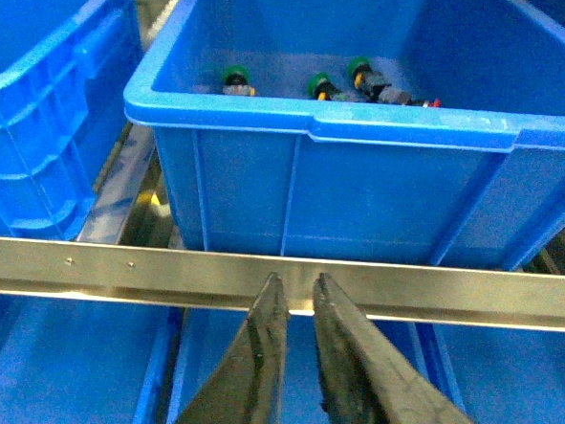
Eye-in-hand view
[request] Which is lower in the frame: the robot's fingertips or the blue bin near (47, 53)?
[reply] The robot's fingertips
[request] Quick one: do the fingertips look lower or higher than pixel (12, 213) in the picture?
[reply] Lower
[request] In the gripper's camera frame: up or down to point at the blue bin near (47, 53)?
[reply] Up
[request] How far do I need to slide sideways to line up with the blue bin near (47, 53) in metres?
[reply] 0.168 m left
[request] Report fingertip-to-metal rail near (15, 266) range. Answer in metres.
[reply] Roughly 0.300 m
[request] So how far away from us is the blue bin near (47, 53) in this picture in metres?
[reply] Roughly 0.286 m
